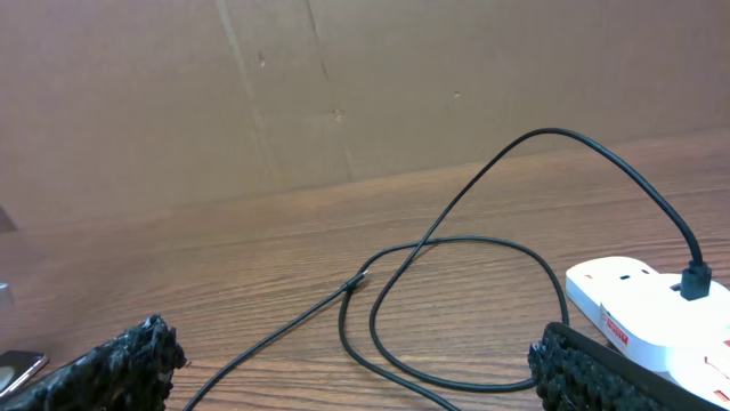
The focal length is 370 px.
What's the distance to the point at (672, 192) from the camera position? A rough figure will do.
0.41 m.

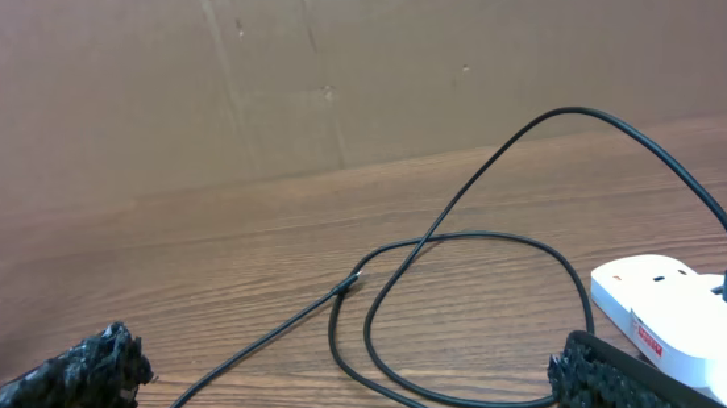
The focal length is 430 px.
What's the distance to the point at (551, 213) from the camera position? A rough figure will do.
0.43 m.

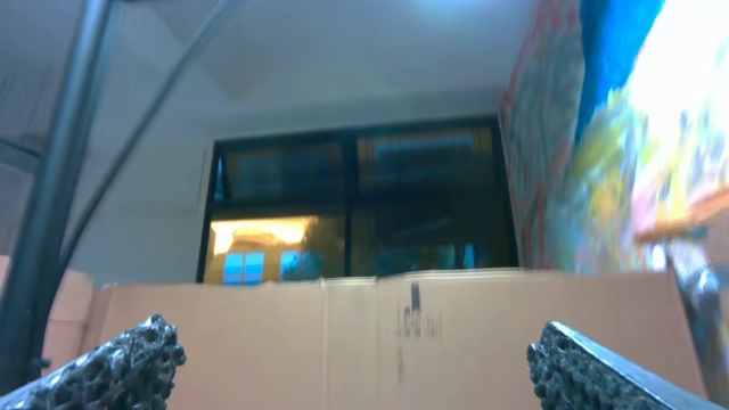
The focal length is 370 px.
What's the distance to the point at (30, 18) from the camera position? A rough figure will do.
2.35 m.

